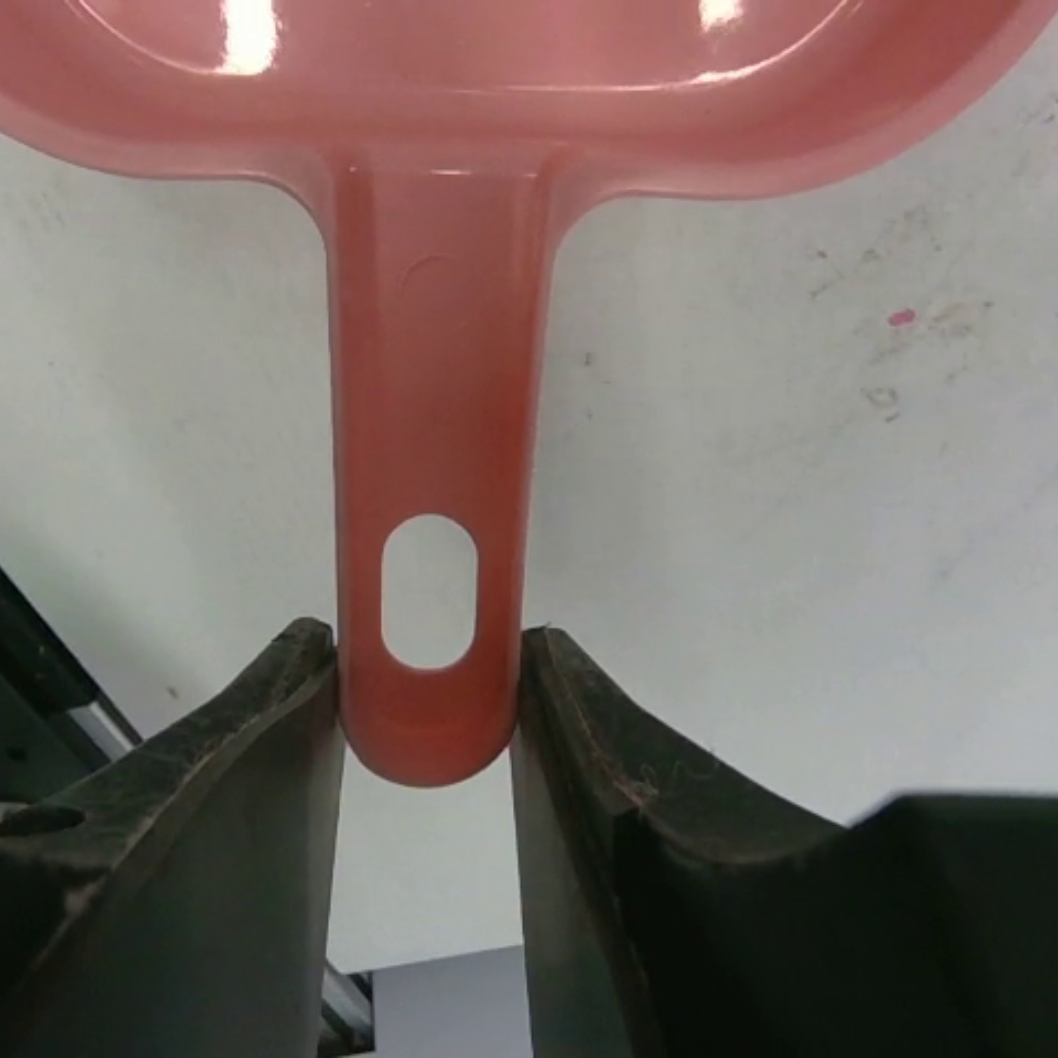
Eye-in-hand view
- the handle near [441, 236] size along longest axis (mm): 81
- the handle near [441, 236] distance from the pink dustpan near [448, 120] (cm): 2.3
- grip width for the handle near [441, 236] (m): 0.025
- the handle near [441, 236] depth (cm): 11.3
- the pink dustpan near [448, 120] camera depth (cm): 12.6
